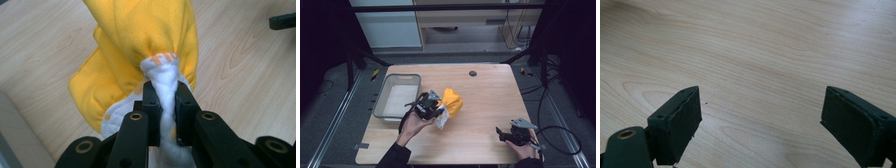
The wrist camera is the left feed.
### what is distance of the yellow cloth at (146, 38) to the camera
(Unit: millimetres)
about 80 millimetres

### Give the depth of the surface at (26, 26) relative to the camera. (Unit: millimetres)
about 310 millimetres

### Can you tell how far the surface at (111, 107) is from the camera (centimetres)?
about 14.2 centimetres

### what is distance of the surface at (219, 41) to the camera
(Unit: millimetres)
about 288 millimetres

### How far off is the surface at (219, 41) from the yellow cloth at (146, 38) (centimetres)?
about 25.6 centimetres

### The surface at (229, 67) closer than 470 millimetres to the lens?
yes

